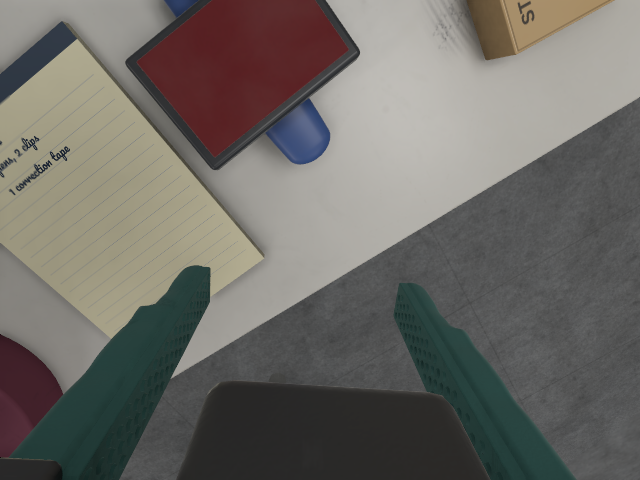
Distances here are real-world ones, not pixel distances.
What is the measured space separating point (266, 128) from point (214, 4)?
0.07 m

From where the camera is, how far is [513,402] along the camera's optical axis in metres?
0.10

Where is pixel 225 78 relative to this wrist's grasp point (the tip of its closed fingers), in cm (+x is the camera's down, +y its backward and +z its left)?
(-11.2, -4.3, 4.5)

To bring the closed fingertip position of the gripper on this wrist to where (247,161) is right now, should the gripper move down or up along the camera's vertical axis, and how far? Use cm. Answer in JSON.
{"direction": "up", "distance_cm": 8.4}

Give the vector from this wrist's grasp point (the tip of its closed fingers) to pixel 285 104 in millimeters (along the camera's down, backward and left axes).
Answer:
(-100, -51, 13)

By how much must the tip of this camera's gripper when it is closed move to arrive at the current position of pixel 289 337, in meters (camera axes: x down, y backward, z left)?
(0.286, -1.040, 0.090)

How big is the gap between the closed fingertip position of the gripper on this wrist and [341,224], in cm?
16.3

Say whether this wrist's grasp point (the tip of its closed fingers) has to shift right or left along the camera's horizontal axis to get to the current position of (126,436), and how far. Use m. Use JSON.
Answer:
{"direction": "left", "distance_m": 0.037}

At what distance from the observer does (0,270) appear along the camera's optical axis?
0.997ft

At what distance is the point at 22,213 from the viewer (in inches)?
11.12

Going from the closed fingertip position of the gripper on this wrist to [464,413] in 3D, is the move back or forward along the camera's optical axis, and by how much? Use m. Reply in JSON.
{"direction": "back", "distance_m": 0.069}

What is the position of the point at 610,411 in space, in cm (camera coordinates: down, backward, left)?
(67.0, -148.8, -113.5)

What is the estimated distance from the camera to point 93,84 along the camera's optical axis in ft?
0.85

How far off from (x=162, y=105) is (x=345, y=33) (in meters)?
0.11

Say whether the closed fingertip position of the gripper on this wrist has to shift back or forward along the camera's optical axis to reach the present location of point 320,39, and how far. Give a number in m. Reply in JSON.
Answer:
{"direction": "forward", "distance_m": 0.045}

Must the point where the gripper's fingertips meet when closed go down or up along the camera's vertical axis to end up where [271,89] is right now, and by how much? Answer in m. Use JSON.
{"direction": "up", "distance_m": 0.107}

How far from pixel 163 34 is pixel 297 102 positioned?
0.08 meters

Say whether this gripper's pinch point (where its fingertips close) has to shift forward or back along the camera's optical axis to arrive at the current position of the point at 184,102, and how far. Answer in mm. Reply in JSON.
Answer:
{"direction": "forward", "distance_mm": 43}

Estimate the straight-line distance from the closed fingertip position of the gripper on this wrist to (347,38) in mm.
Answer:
146

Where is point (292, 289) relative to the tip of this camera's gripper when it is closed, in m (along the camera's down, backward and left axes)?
(0.021, -0.172, 0.018)
